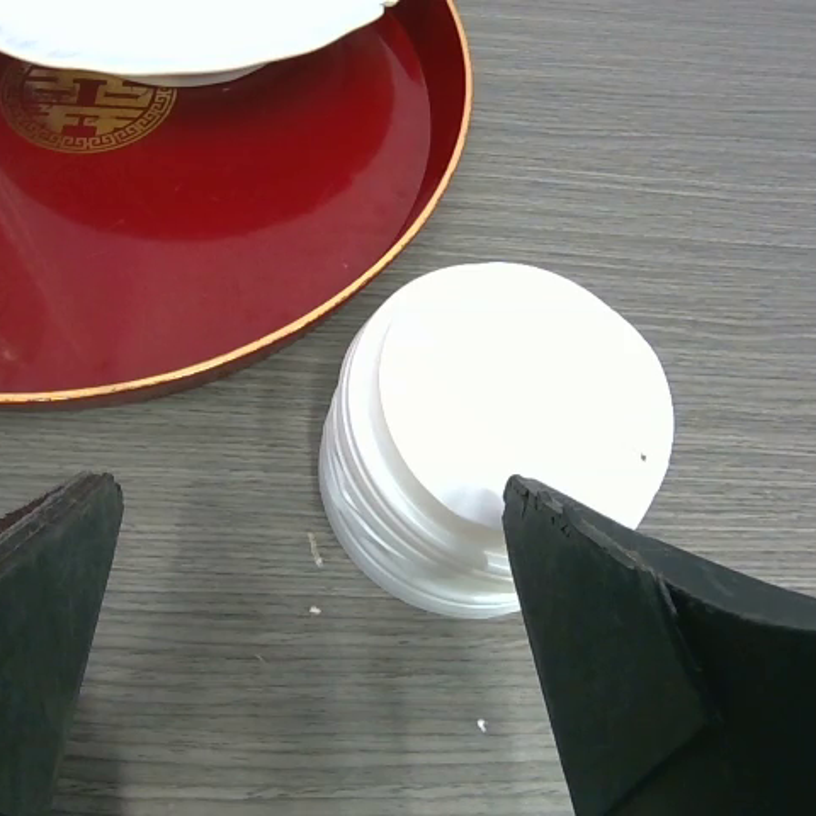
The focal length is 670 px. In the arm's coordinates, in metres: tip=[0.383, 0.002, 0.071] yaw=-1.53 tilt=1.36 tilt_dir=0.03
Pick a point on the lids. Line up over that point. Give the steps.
Lids: pixel (512, 408)
Going straight down, the gripper lands at: (304, 559)
Offset right in the picture ≈ 0.053 m
Offset up in the picture ≈ 0.028 m
Picture right, in the arm's axes = (cos(yaw), sin(yaw)) = (cos(-1.53), sin(-1.53)) = (0.041, -0.999)
Picture up, in the arm's axes = (-sin(yaw), cos(yaw)) = (0.999, 0.041)
Move = offset right × picture right + offset up × picture up = 0.053 × (0.041, -0.999) + 0.028 × (0.999, 0.041) = (0.030, -0.052) m
Target = tip + move = (0.383, 0.002) + (0.030, -0.052) = (0.413, -0.050) m
Length of the move = √(0.030² + (-0.052)²) = 0.060 m
Lined up before the move (within 0.02 m)? 0.060 ≥ 0.02, so no
